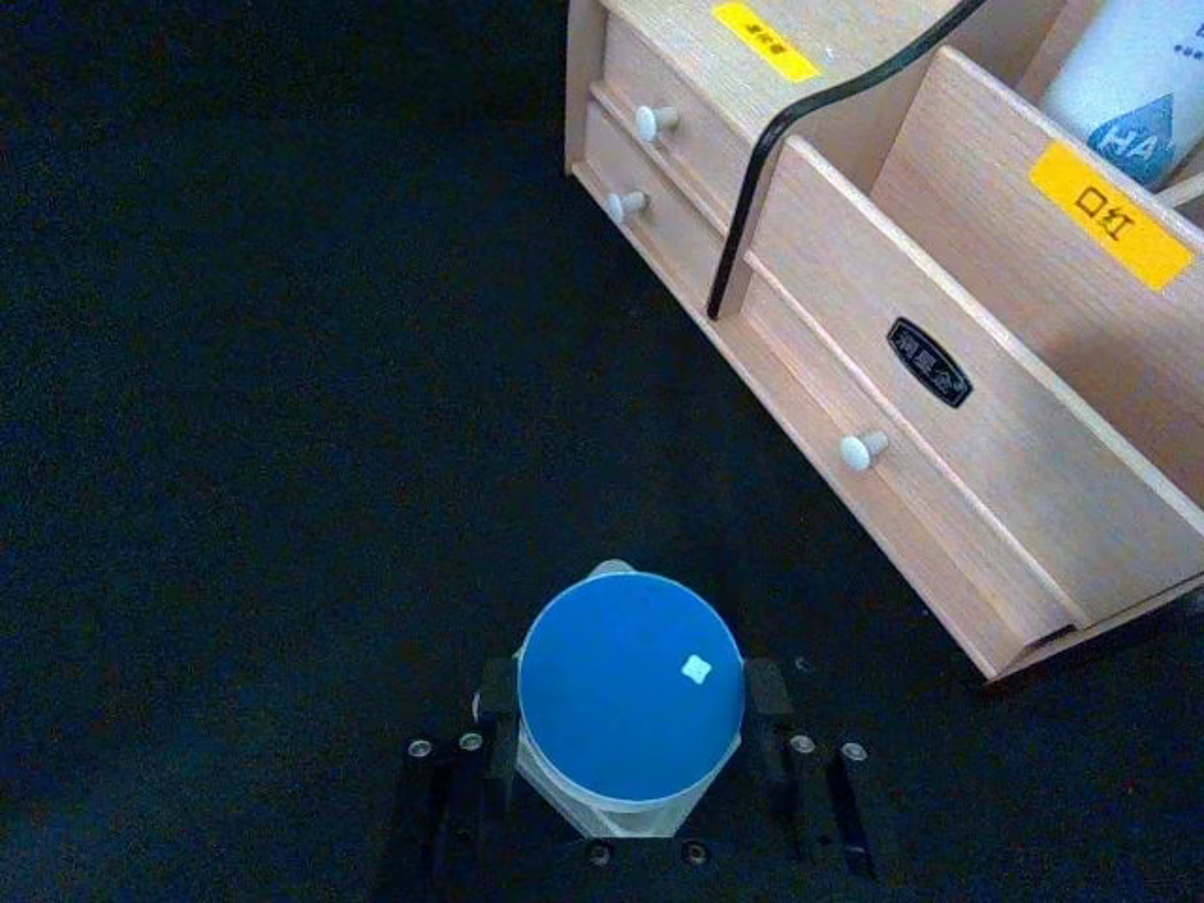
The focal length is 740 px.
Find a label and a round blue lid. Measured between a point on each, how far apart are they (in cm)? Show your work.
Label: at (1063, 177), depth ≈ 21.1 cm
Round blue lid: at (629, 666), depth ≈ 15.5 cm
Difference across the image ≈ 17.8 cm
Depth difference = 21.1 - 15.5 = 5.6 cm
Straight-line distance = sqrt(difference across the image^2 + depth difference^2) = sqrt(17.8^2 + 5.6^2) = 18.7 cm
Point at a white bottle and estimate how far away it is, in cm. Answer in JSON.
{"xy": [1125, 93], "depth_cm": 20.3}
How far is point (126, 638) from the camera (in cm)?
22.1
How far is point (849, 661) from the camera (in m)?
0.232
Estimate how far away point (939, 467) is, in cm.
22.1
